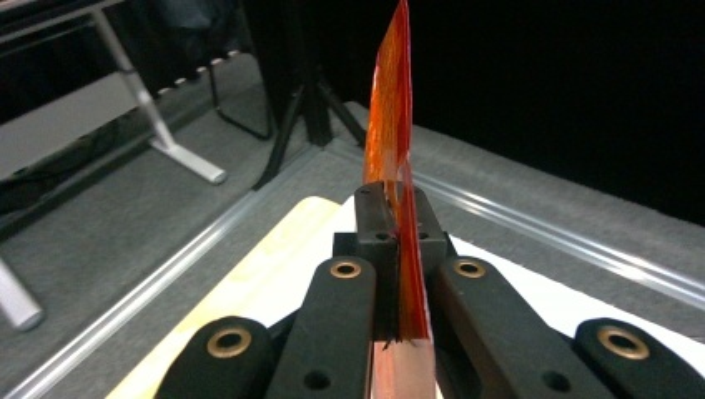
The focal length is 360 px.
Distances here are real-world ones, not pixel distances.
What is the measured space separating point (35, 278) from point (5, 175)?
14.87 inches

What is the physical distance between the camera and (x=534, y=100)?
1.103m

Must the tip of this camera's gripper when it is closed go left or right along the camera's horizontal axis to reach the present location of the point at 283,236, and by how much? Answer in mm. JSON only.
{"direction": "left", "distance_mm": 103}

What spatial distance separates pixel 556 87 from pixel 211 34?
1830 millimetres

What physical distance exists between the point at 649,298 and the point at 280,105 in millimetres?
1378

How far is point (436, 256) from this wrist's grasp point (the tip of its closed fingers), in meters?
0.032

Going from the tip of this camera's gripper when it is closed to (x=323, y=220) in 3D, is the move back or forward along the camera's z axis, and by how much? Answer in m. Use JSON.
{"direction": "forward", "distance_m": 0.390}

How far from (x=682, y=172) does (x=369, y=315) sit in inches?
50.87

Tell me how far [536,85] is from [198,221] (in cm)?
122.6

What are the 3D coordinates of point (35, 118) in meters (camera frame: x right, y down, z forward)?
(-1.112, -0.285, 1.257)

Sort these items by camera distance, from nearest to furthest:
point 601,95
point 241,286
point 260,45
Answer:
point 241,286 → point 601,95 → point 260,45

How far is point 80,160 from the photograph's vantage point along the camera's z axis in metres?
1.653

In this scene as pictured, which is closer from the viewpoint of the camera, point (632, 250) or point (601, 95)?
point (601, 95)

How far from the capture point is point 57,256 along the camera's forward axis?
127.9cm

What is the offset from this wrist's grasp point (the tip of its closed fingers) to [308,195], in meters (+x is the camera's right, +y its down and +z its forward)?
(-0.181, -0.020, 1.284)

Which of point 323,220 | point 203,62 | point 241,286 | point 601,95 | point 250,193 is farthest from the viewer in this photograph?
point 203,62

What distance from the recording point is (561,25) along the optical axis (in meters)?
0.935

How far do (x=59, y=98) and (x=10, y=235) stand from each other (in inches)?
22.02

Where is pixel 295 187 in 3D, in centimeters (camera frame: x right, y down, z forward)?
(-22.8, -5.1, 143.4)

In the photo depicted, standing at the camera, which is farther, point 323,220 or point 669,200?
point 669,200

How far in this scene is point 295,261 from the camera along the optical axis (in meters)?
0.437

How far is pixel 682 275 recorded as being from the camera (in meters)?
1.042

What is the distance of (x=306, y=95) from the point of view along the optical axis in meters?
1.395

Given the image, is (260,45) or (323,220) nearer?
(323,220)

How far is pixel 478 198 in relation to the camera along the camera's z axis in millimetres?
1308

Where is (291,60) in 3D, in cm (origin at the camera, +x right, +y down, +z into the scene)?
(-22.2, -50.7, 131.2)

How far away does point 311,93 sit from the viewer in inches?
54.68
